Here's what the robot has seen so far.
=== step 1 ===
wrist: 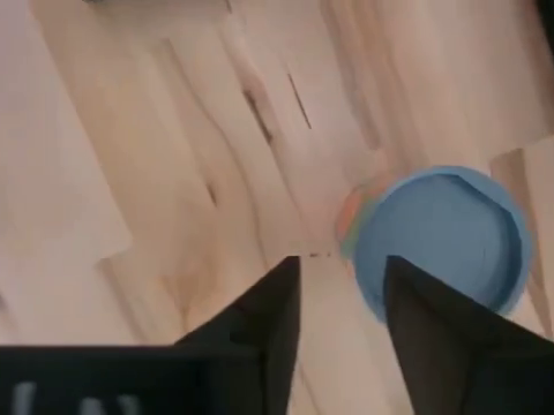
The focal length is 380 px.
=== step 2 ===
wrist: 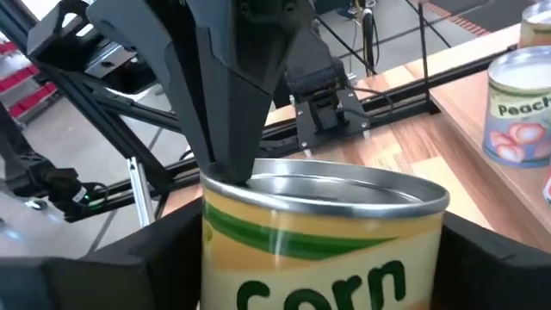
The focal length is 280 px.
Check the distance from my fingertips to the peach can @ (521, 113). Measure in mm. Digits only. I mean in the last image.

264

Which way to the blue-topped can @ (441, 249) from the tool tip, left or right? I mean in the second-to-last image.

right

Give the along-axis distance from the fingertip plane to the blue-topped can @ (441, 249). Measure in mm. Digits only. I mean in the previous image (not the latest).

27

